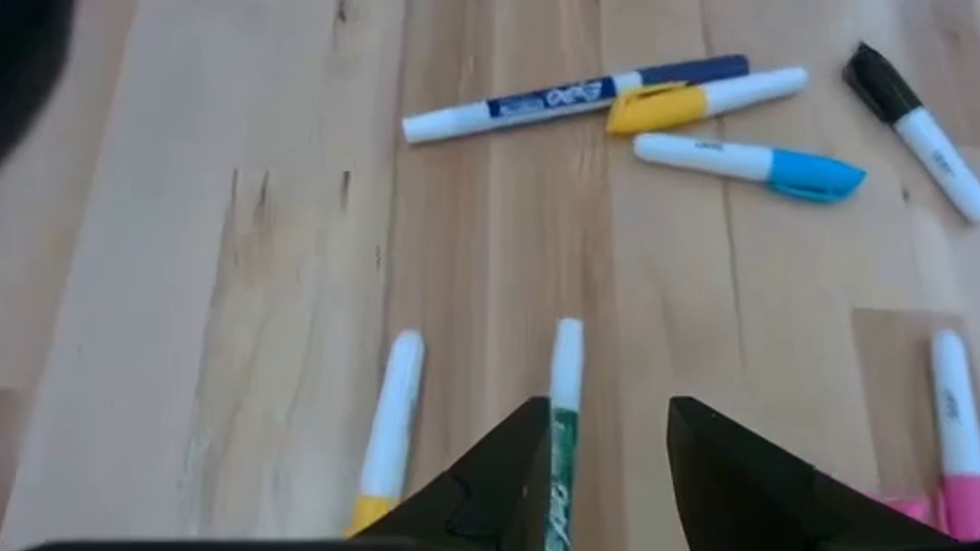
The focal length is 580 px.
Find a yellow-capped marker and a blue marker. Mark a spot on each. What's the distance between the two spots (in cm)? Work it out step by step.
Yellow-capped marker: at (663, 106), depth ≈ 21.7 cm
Blue marker: at (811, 177), depth ≈ 21.3 cm
Difference across the image ≈ 6.1 cm
Depth difference = 21.7 - 21.3 = 0.4 cm
Total distance = √(difference across the image² + depth difference²) = √(6.1² + 0.4²) = 6.1 cm
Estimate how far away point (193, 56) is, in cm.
20.8
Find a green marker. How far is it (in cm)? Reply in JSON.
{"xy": [568, 341], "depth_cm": 18.9}
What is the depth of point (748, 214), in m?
0.216
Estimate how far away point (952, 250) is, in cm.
22.2
